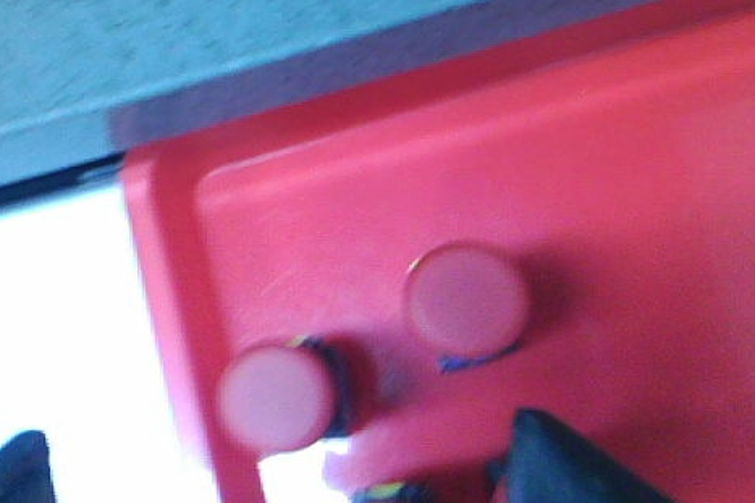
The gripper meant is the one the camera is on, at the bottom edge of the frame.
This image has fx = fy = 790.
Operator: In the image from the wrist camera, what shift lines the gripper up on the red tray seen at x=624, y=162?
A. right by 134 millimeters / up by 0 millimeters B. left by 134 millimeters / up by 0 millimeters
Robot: A.
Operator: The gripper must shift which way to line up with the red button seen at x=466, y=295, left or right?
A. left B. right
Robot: B.
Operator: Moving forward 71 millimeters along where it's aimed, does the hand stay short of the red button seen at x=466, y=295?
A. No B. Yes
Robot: B.
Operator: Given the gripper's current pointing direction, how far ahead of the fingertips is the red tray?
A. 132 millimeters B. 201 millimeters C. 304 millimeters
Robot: B.
